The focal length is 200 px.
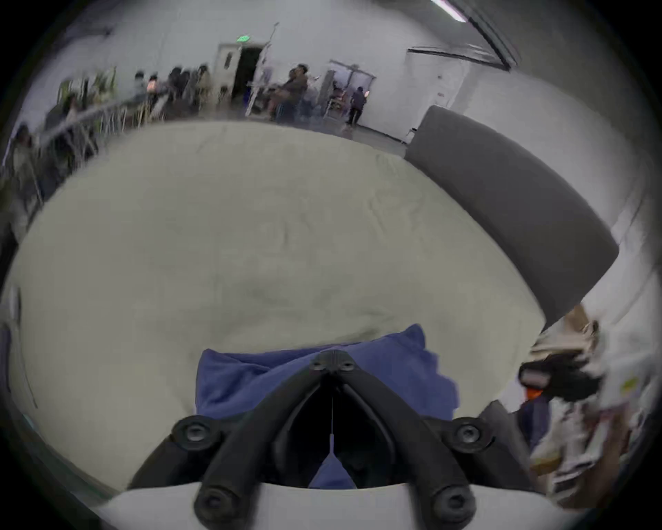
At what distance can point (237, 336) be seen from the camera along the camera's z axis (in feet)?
0.702

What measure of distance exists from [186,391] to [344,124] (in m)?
7.209

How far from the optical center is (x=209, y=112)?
3.110 metres

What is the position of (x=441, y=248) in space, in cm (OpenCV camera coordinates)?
(31.6, -5.0, 51.0)

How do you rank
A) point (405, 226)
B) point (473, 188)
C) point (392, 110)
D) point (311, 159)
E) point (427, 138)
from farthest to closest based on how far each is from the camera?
point (392, 110) → point (427, 138) → point (473, 188) → point (311, 159) → point (405, 226)

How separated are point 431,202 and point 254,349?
860 mm

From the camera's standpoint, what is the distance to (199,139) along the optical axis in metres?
0.580

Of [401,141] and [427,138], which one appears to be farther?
[401,141]

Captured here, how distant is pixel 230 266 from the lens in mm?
274

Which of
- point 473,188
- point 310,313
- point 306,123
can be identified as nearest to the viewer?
point 310,313

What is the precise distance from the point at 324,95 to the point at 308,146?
21.510 feet

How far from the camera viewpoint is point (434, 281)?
39.7 cm

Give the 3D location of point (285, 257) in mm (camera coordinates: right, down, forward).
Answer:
(-76, -14, 320)

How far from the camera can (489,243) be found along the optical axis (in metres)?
0.719

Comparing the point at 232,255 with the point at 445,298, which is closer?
the point at 232,255

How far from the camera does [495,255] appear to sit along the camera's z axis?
2.145 feet

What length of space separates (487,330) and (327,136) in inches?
49.23

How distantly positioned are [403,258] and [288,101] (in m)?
4.146

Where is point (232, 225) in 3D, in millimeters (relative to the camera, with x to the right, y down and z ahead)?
(-183, -74, 329)

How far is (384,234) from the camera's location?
45.8 cm

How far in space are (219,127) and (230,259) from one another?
0.917m

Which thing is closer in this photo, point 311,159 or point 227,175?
point 227,175

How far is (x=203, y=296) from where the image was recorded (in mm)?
230
